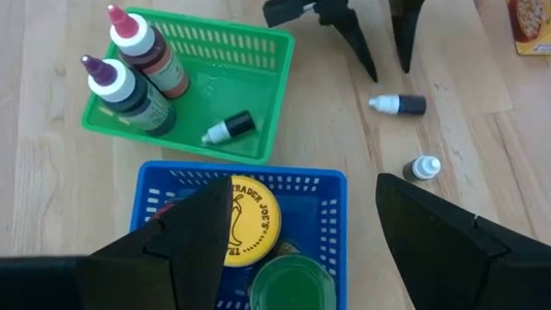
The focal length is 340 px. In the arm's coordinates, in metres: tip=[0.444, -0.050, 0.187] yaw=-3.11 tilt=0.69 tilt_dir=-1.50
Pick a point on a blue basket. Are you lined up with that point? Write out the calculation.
Blue basket: at (308, 190)
Spot straight below the gripper: (293, 223)
Gap right in the picture: about 0.013 m
Gap up in the picture: about 0.024 m
Picture right, in the arm's axes = (cos(yaw), sin(yaw)) = (cos(-3.11), sin(-3.11)) = (-1.000, -0.032)
Picture up, in the arm's axes = (-sin(yaw), cos(yaw)) = (0.032, -1.000)
Move = gap right * picture right + gap up * picture up = 0.013 * (-1.000, -0.032) + 0.024 * (0.032, -1.000) = (-0.012, -0.024) m
Goal = tip + move = (0.444, -0.050) + (-0.012, -0.024) = (0.432, -0.074) m
Length of the move = sqrt((-0.012)^2 + (-0.024)^2) = 0.027 m
Lined up (within 0.02 m)? 0.027 >= 0.02, so no
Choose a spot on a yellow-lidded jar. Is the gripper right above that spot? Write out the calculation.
Yellow-lidded jar: at (255, 210)
Spot straight below the gripper: (293, 223)
Gap right in the picture: about -0.024 m
Gap up in the picture: about 0.002 m
Picture right, in the arm's axes = (cos(yaw), sin(yaw)) = (cos(-3.11), sin(-3.11)) = (-1.000, -0.032)
Picture up, in the arm's axes = (-sin(yaw), cos(yaw)) = (0.032, -1.000)
Move = gap right * picture right + gap up * picture up = -0.024 * (-1.000, -0.032) + 0.002 * (0.032, -1.000) = (0.024, -0.001) m
Goal = tip + move = (0.444, -0.050) + (0.024, -0.001) = (0.468, -0.051) m
Length of the move = sqrt(0.024^2 + (-0.001)^2) = 0.024 m
Lined up (within 0.02 m)? 0.024 >= 0.02, so no
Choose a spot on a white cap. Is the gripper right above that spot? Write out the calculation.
White cap: at (426, 166)
Spot straight below the gripper: (293, 223)
Gap right in the picture: about 0.101 m
Gap up in the picture: about 0.037 m
Picture right, in the arm's axes = (cos(yaw), sin(yaw)) = (cos(-3.11), sin(-3.11)) = (-1.000, -0.032)
Picture up, in the arm's axes = (-sin(yaw), cos(yaw)) = (0.032, -1.000)
Move = gap right * picture right + gap up * picture up = 0.101 * (-1.000, -0.032) + 0.037 * (0.032, -1.000) = (-0.100, -0.040) m
Goal = tip + move = (0.444, -0.050) + (-0.100, -0.040) = (0.344, -0.090) m
Length of the move = sqrt((-0.100)^2 + (-0.040)^2) = 0.108 m
Lined up (within 0.02 m)? 0.108 >= 0.02, so no
